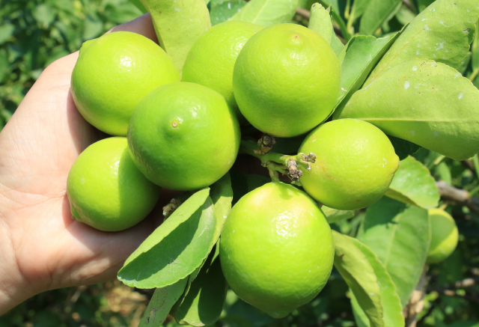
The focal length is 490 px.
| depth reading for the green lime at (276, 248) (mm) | 185 |
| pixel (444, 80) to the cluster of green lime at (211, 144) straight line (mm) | 92 |
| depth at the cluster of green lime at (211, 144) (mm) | 192 |
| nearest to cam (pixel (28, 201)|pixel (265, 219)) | pixel (265, 219) |
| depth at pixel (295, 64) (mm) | 187 |
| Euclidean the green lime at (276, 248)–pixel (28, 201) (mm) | 159 |
